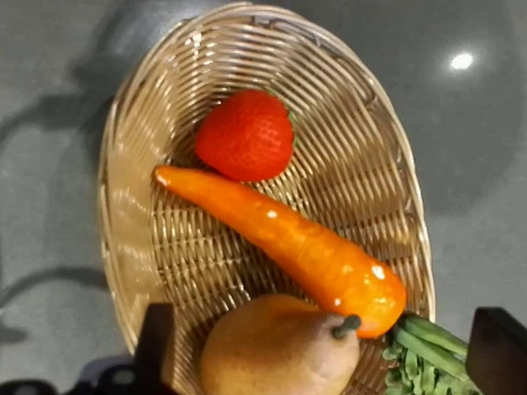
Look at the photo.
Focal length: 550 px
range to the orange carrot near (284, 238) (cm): 27.0
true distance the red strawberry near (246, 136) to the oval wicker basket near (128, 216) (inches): 2.6
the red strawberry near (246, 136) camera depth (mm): 256
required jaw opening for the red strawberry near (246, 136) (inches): 1.8
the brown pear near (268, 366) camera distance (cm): 22.7
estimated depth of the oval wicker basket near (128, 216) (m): 0.252
